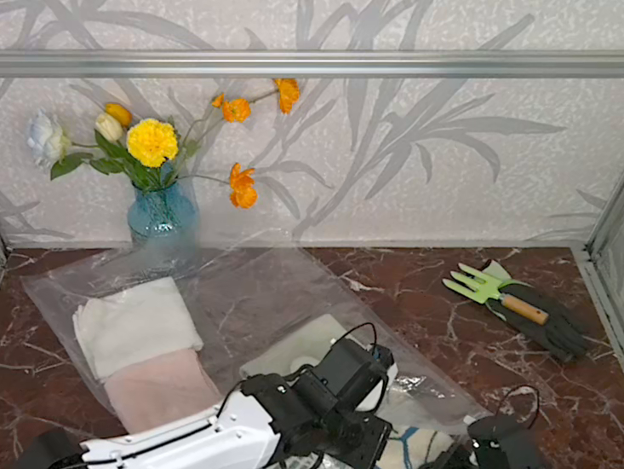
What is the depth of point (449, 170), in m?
1.147
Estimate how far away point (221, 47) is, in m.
0.964
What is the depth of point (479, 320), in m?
1.124
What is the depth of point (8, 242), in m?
1.247
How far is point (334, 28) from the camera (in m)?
0.945
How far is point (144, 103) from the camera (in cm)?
103.4
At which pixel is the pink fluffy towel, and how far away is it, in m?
(163, 388), 1.006 m
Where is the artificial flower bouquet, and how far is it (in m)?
(149, 153), 0.922 m
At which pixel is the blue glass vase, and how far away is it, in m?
(157, 221), 1.128 m
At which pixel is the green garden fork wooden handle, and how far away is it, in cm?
(512, 304), 111.9 cm
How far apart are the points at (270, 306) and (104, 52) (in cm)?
49.1
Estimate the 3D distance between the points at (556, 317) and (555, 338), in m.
0.048
